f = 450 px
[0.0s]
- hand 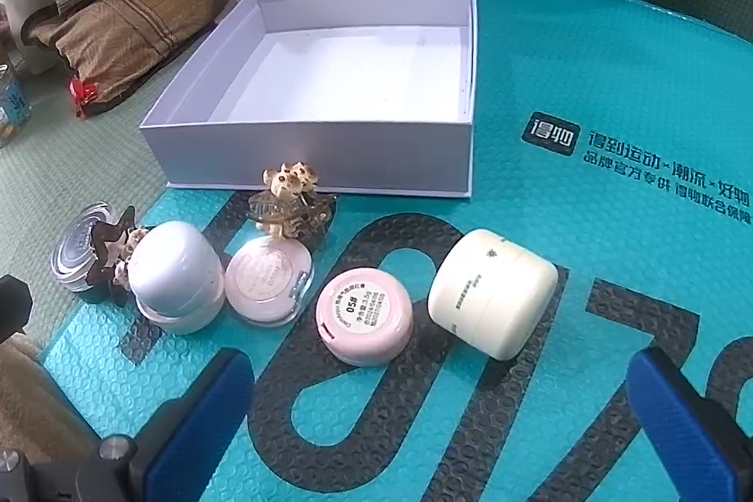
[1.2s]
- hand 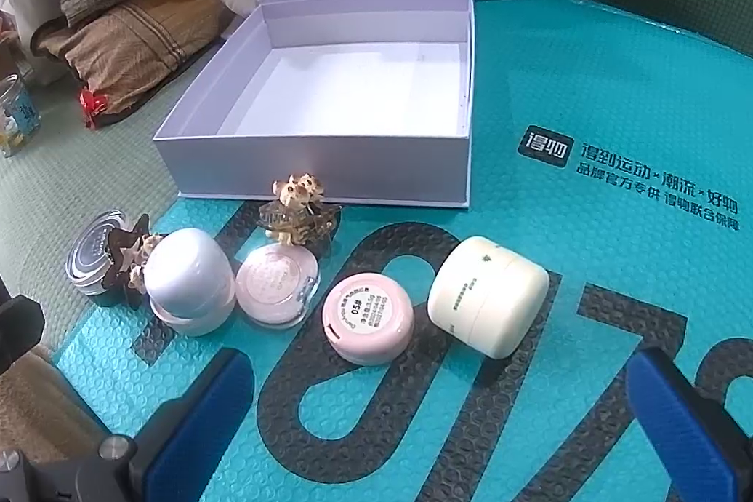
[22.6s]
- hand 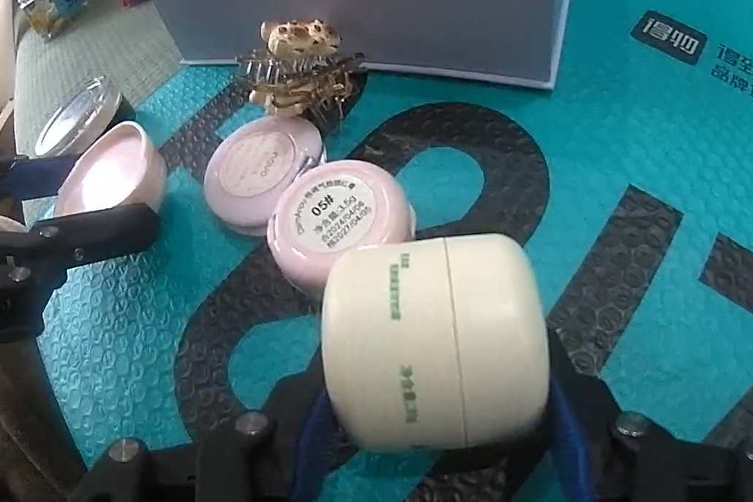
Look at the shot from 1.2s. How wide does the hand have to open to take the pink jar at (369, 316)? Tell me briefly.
49 millimeters
